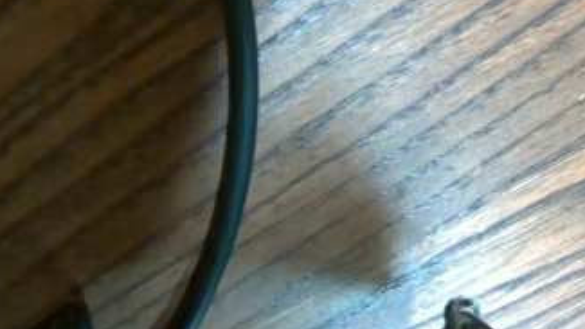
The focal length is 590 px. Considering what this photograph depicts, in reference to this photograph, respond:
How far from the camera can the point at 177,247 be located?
9.6 cm

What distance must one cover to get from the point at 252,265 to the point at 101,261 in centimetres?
2.5

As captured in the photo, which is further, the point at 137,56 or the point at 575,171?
the point at 575,171

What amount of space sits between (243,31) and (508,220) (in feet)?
0.201

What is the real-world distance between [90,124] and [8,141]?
0.012 m

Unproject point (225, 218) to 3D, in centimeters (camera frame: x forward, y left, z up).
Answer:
(9.4, 1.1, -0.9)

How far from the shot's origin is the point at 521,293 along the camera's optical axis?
0.118 meters

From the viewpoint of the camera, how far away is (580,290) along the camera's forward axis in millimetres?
121

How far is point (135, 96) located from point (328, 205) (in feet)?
0.120

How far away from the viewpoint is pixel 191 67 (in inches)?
3.36

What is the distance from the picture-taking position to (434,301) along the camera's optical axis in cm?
11.3

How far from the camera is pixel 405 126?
0.098m

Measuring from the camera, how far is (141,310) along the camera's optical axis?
0.324ft

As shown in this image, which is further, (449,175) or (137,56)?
(449,175)

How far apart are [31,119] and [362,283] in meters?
0.063

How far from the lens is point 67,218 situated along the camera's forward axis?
0.089 metres

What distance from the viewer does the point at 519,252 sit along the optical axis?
0.114 m

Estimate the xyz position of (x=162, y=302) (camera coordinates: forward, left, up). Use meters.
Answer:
(0.099, 0.022, -0.023)

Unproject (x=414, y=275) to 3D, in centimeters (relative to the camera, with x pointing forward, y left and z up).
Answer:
(11.0, -2.2, -2.0)

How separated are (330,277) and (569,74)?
0.054m
